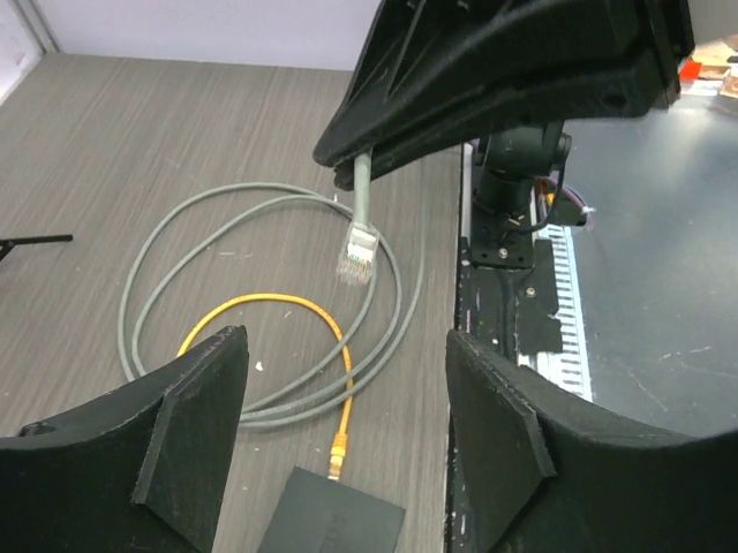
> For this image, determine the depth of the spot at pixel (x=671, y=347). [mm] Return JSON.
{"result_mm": 509}
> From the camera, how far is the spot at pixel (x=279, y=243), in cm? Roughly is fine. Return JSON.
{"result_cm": 59}
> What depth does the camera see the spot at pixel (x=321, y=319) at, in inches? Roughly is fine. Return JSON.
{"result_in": 21}
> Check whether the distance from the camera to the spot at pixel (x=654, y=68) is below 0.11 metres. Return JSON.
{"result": false}
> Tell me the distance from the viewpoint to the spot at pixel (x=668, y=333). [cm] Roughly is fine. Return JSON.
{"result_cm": 52}
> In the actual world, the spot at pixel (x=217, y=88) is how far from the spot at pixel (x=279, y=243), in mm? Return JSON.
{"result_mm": 337}
